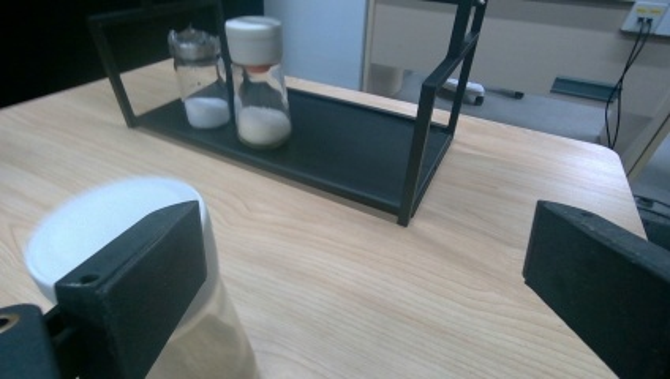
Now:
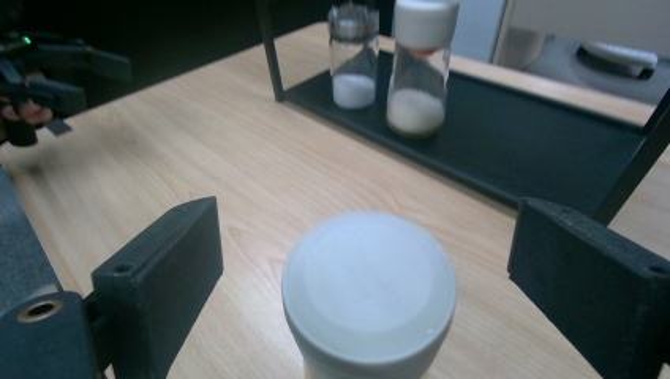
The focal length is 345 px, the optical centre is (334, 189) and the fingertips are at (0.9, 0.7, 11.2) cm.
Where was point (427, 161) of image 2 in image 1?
[277, 168]
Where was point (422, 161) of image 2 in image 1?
[272, 169]
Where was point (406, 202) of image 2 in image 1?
[256, 206]
